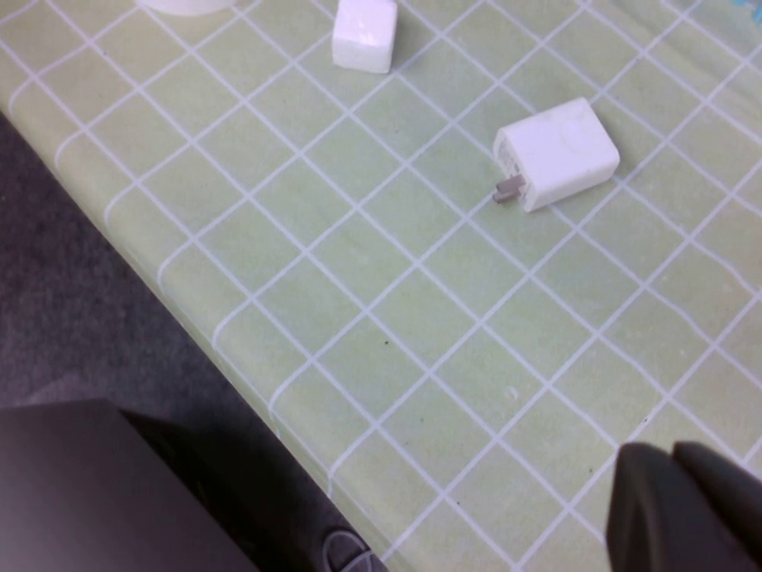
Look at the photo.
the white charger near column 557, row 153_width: 5.7 cm
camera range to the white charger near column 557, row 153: 38.5 cm
